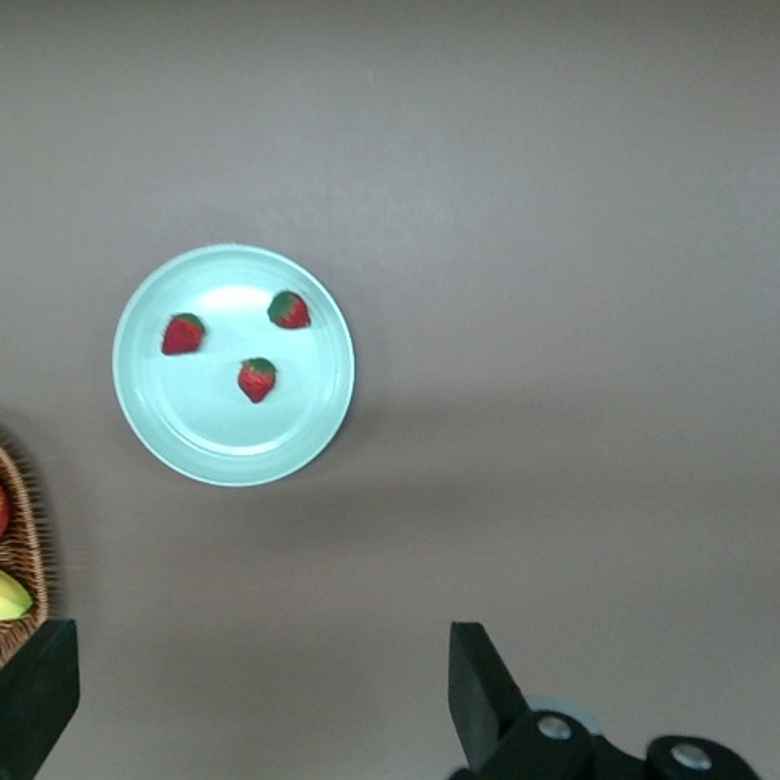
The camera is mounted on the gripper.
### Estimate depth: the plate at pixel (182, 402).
53.5 centimetres

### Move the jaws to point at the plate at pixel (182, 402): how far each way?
9.5 centimetres to the left / 2.5 centimetres up

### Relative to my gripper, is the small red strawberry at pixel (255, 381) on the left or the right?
left

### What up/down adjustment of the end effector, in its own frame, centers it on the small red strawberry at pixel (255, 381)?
4.5 centimetres up

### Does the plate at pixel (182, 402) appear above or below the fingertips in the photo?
above

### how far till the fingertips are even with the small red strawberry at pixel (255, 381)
34.8 centimetres

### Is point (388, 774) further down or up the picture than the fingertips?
down

